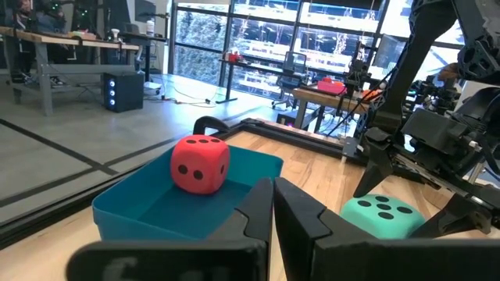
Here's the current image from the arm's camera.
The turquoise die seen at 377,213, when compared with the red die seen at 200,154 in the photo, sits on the right.
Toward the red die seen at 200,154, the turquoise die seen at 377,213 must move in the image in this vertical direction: up.
